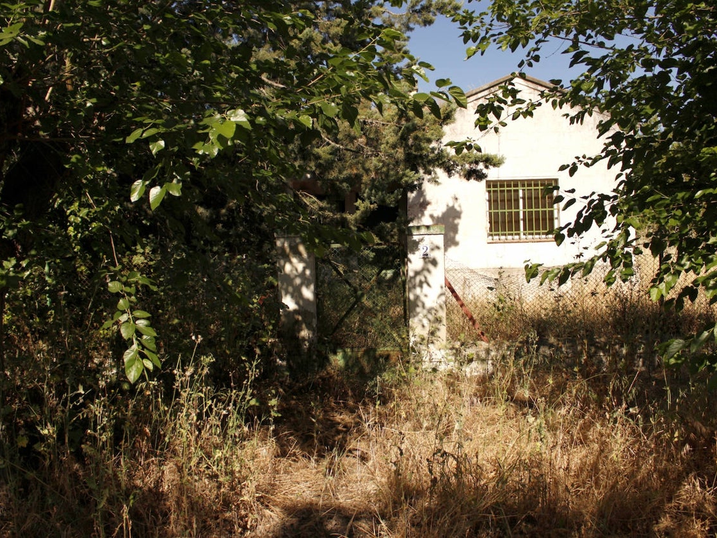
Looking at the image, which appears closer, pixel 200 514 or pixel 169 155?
pixel 169 155

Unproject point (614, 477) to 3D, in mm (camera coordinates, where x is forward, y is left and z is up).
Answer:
(3490, -1556, -1268)

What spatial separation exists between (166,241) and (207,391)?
1.72 m

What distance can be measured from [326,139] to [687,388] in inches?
183

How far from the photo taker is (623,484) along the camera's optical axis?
3467mm

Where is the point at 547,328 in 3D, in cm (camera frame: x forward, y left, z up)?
(613, -203, -64)

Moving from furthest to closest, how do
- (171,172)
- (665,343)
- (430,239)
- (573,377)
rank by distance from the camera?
(430,239)
(573,377)
(665,343)
(171,172)

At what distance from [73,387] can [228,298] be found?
55.9 inches

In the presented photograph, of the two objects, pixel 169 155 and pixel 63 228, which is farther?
pixel 63 228

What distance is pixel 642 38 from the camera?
373 centimetres

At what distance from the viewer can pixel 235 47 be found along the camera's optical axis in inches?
121

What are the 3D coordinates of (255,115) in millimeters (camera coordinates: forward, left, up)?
(2294, 418, 620)

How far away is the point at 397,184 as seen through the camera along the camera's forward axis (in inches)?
296

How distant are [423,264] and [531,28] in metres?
2.70

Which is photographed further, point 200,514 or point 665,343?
point 200,514

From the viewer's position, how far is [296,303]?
590cm

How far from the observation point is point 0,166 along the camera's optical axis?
3.30 m

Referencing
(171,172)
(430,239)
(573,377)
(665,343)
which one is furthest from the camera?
(430,239)

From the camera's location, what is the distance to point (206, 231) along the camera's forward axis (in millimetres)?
3359

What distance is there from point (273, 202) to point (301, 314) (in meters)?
2.62

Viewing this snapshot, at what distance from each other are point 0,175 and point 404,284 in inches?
151

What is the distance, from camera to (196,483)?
3.31m

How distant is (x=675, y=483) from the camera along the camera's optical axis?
3506 mm
